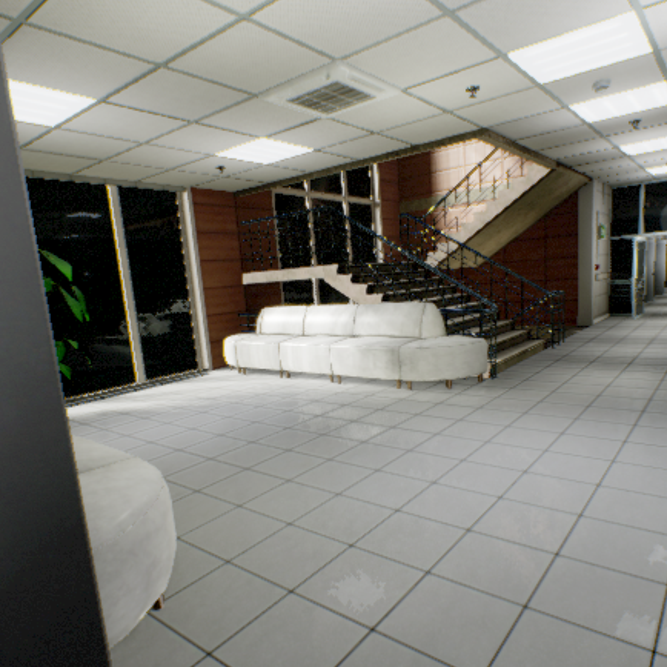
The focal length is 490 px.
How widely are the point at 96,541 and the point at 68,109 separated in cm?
447

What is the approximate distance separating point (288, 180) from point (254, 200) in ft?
5.08

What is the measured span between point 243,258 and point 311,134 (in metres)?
4.07

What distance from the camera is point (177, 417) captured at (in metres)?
6.02

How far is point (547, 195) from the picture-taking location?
1044cm

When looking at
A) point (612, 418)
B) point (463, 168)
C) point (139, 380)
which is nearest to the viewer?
point (612, 418)

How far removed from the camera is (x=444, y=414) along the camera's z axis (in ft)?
17.3

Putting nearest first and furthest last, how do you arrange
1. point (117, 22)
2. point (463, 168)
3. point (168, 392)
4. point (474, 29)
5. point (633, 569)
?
point (633, 569) < point (117, 22) < point (474, 29) < point (168, 392) < point (463, 168)

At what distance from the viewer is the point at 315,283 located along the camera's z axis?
1170 centimetres

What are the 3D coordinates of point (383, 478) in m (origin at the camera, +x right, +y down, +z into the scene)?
(0.39, 1.12, 3.69)

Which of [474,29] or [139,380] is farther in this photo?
[139,380]

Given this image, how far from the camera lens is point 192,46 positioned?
3.84 metres

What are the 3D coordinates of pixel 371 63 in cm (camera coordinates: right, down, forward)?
(32, -226, 431)

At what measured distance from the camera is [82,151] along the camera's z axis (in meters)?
6.28

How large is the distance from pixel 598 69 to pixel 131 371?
24.7 feet

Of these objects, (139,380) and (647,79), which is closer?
(647,79)

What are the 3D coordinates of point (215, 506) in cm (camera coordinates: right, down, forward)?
(-83, 124, 345)

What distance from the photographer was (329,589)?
7.85 feet

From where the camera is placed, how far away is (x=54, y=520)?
4.45 ft

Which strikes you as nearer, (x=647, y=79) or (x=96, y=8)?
(x=96, y=8)

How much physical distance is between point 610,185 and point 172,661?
539 inches

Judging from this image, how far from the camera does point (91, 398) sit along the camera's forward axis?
7.53m

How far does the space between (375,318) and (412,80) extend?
11.2 feet
